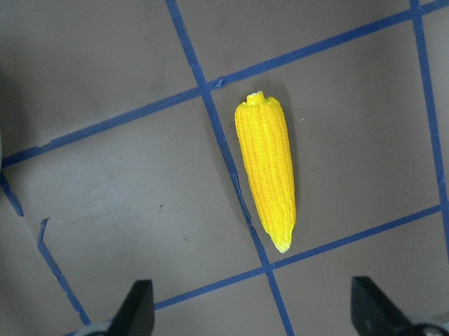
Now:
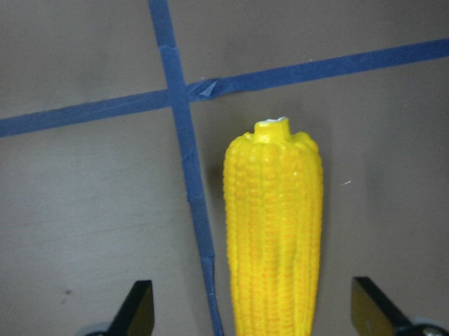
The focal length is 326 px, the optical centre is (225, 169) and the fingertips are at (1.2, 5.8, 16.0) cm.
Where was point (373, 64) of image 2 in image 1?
[303, 55]
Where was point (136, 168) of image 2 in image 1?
[188, 131]
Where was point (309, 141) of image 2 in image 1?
[274, 100]
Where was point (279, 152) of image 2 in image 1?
[260, 108]
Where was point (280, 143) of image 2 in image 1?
[260, 104]
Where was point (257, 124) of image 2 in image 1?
[247, 96]
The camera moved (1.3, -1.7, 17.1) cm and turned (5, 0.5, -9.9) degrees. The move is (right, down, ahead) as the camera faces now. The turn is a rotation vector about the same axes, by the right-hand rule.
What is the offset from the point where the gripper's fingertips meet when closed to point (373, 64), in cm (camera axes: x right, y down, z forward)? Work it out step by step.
Same point in image 1: (303, 55)
Lens distortion: small
Corrected for the turn = (303, 55) rotated by (-5, -0.5, 9.9) degrees = (314, 100)
Parallax in x = 314 − 373 = -59 px
Pixels from centre = 314 − 225 = 89 px
Depth = (focal length × move right − pixels from centre × move ahead) / parallax = (326 × 1.3 − 89 × 17.1) / (-59) = (423.8 − 1521.9) / (-59) = -1098.1 / (-59) = 18.6 cm
Right of the camera = (x − centre x) × depth / focal length = (373 − 225) × 18.6 / 326 = 8.4 cm
Down from the camera = (y − centre y) × depth / focal length = (64 − 169) × 18.6 / 326 = -6.0 cm
Offset = (right, down, depth) − fingertips = (8.4, -6.0, 18.6) − (1.2, 5.8, 16.0) = (7.2, -11.8, 2.6) cm
Between the fingers? no
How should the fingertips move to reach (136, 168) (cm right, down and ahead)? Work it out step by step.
Same point in image 1: (188, 131)
Lens distortion: small
Corrected for the turn = (188, 131) rotated by (-5, -0.5, 9.9) degrees = (190, 153)
Parallax in x = 190 − 136 = 54 px
Pixels from centre = 190 − 225 = -35 px
Depth = (focal length × move right − pixels from centre × move ahead) / parallax = (326 × 1.3 − (-35) × 17.1) / 54 = (423.8 − (-598.5)) / 54 = 1022.3 / 54 = 18.9 cm
Right of the camera = (x − centre x) × depth / focal length = (136 − 225) × 18.9 / 326 = -5.2 cm
Down from the camera = (y − centre y) × depth / focal length = (168 − 169) × 18.9 / 326 = -0.1 cm
Offset = (right, down, depth) − fingertips = (-5.2, -0.1, 18.9) − (1.2, 5.8, 16.0) = (-6.4, -5.9, 2.9) cm
Between the fingers? no
